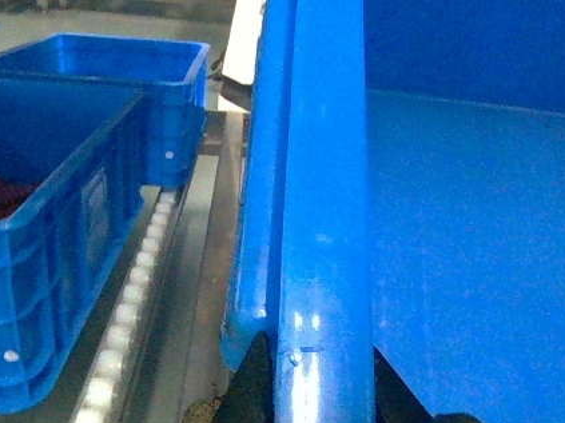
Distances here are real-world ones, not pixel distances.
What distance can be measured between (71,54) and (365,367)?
3.835ft

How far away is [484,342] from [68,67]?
3.518ft

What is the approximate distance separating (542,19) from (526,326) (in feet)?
0.518

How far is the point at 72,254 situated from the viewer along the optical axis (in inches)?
18.65

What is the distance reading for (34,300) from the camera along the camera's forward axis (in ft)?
1.276

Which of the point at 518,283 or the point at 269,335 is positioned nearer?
the point at 269,335

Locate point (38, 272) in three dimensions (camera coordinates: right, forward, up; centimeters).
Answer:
(-17.9, 39.0, -4.5)

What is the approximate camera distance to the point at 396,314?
0.835 ft

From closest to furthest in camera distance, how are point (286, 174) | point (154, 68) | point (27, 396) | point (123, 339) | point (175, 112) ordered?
1. point (286, 174)
2. point (27, 396)
3. point (123, 339)
4. point (175, 112)
5. point (154, 68)

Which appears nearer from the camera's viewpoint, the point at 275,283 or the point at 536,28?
the point at 275,283

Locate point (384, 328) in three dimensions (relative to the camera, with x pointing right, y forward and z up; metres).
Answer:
(0.046, 0.249, -0.054)

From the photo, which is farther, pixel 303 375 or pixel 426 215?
pixel 426 215

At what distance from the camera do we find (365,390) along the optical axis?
9.1 cm

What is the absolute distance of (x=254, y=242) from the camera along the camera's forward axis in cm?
10.1

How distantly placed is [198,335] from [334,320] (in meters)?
0.426

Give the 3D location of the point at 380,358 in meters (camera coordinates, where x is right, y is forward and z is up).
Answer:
(0.015, 0.083, -0.023)

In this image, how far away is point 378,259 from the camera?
269 millimetres

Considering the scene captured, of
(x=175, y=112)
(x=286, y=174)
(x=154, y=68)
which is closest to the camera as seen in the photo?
(x=286, y=174)

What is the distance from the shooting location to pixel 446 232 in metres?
0.283

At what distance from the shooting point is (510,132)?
32.1 centimetres

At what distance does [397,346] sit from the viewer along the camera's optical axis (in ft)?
0.806

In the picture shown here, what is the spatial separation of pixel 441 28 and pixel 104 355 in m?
0.393

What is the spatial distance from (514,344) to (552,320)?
0.026 meters
